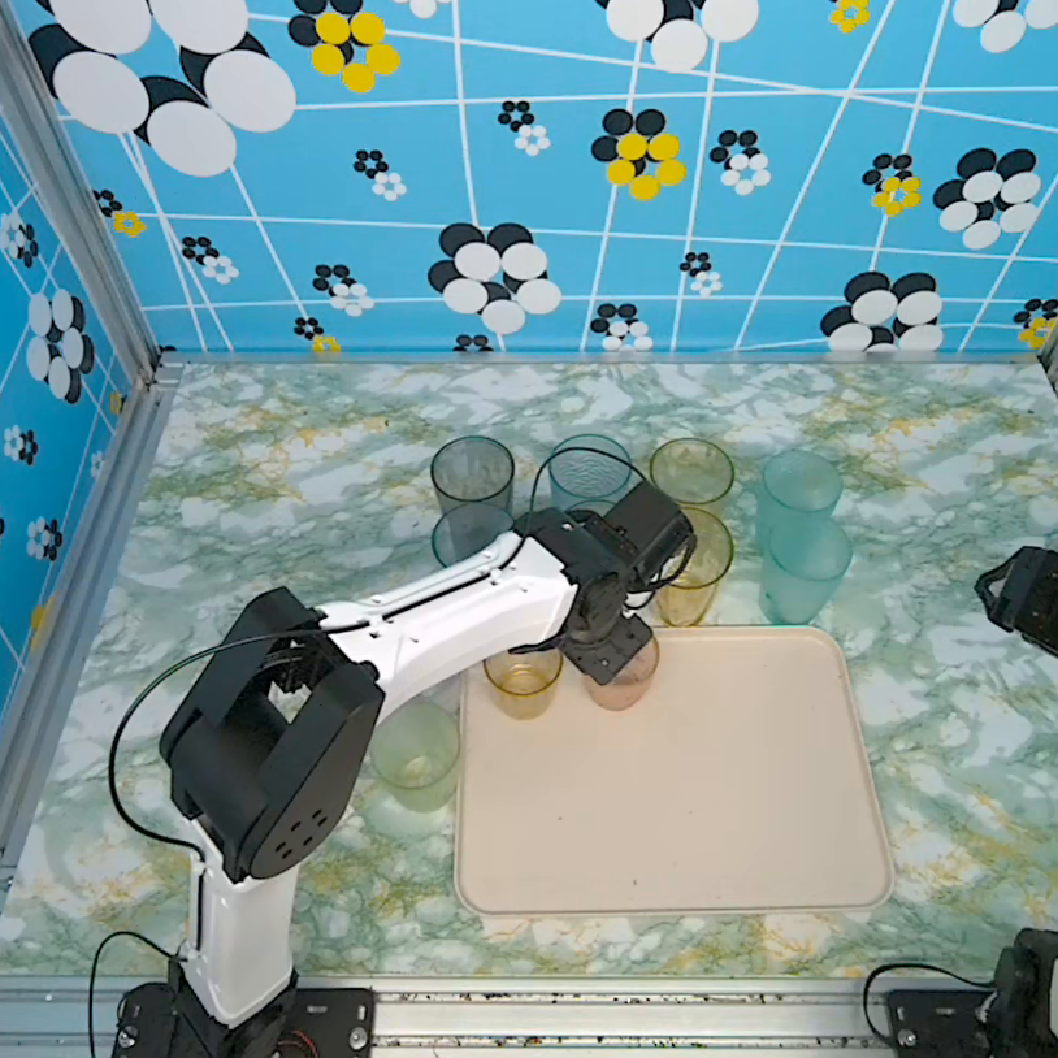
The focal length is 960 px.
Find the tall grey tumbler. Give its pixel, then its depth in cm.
(488, 469), 96.5 cm
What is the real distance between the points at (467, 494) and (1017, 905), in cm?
60.1
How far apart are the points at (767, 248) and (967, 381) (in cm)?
31.4
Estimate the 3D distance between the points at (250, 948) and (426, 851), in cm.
26.7
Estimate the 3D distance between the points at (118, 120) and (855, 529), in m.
0.91
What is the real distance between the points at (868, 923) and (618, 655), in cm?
31.1
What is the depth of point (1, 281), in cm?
98.4
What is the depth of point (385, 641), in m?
0.52
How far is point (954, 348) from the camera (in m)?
1.26
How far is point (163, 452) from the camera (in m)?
1.14
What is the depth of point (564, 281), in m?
1.18
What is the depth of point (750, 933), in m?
0.80
